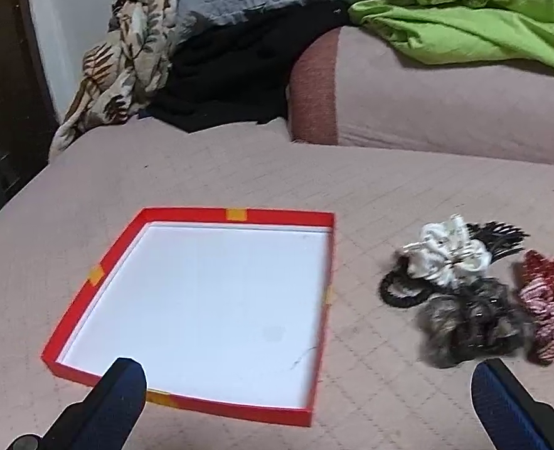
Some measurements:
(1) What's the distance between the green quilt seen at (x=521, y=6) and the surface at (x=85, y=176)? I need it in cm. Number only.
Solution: 90.1
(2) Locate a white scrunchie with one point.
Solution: (x=448, y=254)
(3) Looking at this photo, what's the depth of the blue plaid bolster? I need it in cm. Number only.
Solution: Not visible
